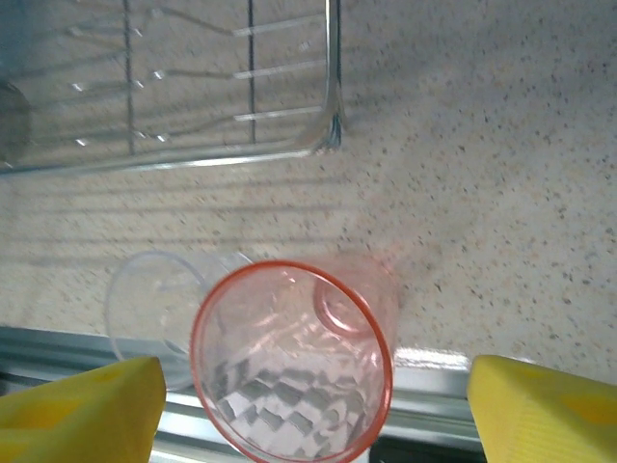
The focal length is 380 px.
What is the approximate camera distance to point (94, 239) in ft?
1.158

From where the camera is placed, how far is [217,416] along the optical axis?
156 millimetres

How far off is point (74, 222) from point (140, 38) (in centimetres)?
18.1

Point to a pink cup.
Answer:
[294, 362]

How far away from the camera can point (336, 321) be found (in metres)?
0.280

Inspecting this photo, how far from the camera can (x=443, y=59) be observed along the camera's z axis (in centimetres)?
24.7

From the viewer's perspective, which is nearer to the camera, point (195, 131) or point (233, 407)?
point (233, 407)

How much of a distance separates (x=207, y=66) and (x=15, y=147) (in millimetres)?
236

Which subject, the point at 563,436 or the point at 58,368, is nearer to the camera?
the point at 563,436

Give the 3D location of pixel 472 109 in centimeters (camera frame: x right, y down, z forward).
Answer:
(10.6, -8.2, 24.3)

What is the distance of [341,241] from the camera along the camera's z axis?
276mm

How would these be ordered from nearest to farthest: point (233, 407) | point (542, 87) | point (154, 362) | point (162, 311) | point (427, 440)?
1. point (154, 362)
2. point (233, 407)
3. point (542, 87)
4. point (427, 440)
5. point (162, 311)

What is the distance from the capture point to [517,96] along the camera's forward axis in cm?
23.4

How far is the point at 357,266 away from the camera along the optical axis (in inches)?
10.75

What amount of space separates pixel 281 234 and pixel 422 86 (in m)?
0.145

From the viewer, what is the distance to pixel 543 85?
0.229m

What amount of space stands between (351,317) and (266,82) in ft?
0.619

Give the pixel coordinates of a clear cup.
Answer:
(154,304)

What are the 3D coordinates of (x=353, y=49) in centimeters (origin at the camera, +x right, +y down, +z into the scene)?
(3.1, -13.1, 26.5)
